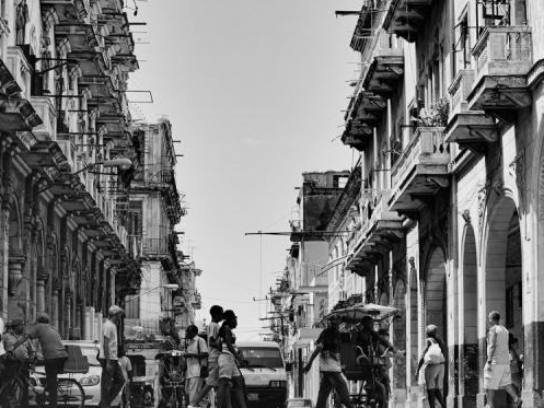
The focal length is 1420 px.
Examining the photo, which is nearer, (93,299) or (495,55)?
(495,55)

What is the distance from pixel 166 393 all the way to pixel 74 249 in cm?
751

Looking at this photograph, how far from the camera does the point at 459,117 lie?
26370mm

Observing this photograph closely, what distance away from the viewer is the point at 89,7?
45.7 metres

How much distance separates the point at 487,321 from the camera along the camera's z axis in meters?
28.0

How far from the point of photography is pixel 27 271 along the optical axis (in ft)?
119

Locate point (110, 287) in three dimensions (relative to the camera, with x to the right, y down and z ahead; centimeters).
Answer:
(-674, 346, 5905)

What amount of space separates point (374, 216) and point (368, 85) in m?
3.94

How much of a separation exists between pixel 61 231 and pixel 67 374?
14.9 m

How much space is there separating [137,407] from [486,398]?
17.1 metres

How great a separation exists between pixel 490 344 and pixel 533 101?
4139mm

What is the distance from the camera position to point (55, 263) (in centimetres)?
4177

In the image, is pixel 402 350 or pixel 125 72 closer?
pixel 402 350

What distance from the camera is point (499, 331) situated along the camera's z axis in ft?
73.6

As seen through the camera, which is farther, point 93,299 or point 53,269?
point 93,299

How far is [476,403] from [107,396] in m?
7.56

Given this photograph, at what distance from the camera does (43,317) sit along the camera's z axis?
2369 cm

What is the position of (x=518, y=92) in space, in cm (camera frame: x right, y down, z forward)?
(407, -185, 2353)

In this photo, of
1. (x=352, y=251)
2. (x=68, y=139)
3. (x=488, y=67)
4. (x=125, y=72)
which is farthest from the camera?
(x=125, y=72)

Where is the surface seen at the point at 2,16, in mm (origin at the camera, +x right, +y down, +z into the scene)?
(-5862, -4075, 30880)

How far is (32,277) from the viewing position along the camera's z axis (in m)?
37.1

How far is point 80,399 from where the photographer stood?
26.5 meters

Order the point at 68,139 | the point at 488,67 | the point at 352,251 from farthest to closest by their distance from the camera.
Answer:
the point at 352,251 → the point at 68,139 → the point at 488,67
